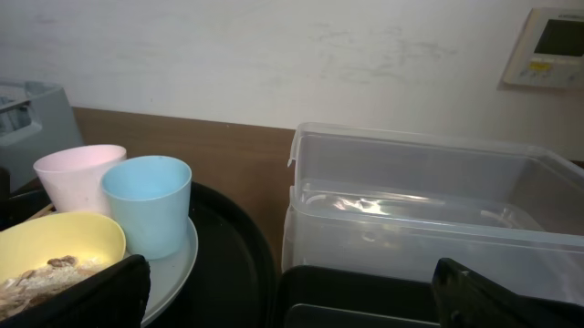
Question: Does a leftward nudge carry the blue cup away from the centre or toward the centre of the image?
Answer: away from the centre

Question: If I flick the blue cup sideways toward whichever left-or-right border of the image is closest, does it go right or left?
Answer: left

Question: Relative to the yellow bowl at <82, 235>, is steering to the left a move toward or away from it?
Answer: toward

